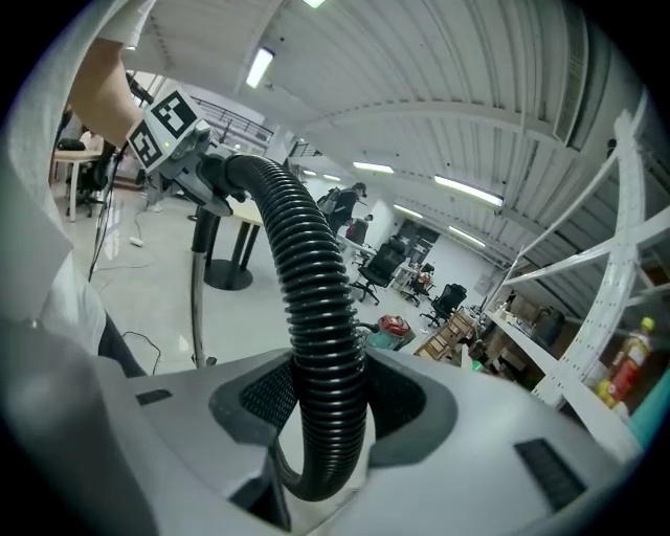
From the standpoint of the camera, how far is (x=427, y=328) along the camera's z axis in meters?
2.961

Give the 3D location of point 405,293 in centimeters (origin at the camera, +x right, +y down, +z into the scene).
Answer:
(217.4, 62.6, 453.6)

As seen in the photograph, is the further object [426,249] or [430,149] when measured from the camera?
[426,249]

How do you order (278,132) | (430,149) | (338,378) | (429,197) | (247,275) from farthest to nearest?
(429,197), (278,132), (430,149), (247,275), (338,378)

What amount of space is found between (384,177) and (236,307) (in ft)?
16.167

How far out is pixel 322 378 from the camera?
2.94 inches

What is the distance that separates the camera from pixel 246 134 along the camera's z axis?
2.838 meters

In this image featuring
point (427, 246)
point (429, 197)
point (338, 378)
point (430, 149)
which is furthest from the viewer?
point (427, 246)

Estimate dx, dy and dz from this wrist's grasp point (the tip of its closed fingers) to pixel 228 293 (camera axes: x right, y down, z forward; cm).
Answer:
(-92.3, 13.1, 115.3)

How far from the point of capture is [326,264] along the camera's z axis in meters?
0.081

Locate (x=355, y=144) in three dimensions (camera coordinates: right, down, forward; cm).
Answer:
(53.6, -313.9, 326.5)

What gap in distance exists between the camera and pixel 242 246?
1210mm

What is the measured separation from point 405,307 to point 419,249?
2.871 m

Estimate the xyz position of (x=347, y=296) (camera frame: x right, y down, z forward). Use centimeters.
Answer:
(0.7, 1.3, 8.4)

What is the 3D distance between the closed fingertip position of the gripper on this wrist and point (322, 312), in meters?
0.044

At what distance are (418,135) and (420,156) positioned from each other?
610mm

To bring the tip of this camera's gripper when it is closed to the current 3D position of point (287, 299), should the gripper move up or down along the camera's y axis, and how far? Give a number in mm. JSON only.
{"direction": "up", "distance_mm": 39}

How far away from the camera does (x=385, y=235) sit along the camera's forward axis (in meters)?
5.666

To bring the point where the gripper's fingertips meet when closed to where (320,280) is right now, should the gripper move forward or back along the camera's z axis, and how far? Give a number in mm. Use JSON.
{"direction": "back", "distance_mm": 28}

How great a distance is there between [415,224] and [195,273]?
6448mm

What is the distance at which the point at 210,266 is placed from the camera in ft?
4.604

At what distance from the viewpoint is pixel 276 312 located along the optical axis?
139.7 centimetres

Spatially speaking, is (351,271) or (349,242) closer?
(349,242)

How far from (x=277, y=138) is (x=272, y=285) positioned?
4.082 metres

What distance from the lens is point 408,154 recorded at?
2603 millimetres

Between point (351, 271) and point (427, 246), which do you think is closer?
point (351, 271)

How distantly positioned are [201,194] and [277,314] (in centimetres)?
134.6
